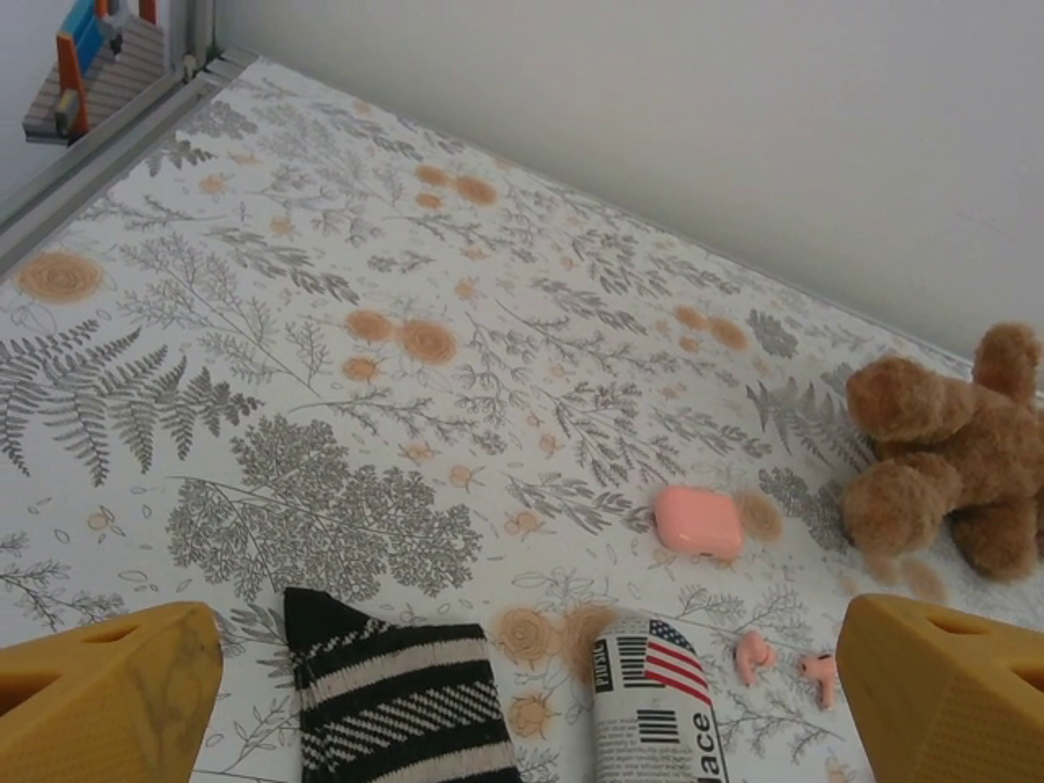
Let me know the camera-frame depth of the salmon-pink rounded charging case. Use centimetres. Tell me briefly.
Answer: It's roughly 40 cm from the lens.
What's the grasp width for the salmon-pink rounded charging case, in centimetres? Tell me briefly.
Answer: About 6 cm across.
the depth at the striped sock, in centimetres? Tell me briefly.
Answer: Around 28 cm.
